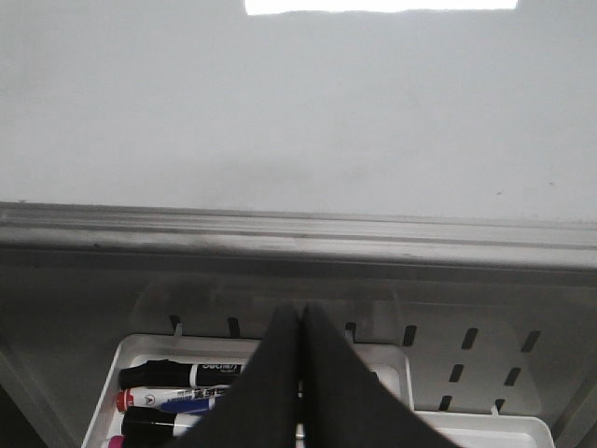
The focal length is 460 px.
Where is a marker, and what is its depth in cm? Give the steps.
Position in the image: (160, 373)
Endpoints: (180, 363), (180, 386)
Apparent size = 386 - 363 = 23 px
Real size ≈ 1.5 cm
Depth = focal length × real size / apparent size = 460 × 1.5 / 23 = 30.0 cm
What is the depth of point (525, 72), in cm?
20.2
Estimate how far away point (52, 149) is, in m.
0.209
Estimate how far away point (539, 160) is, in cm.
20.0
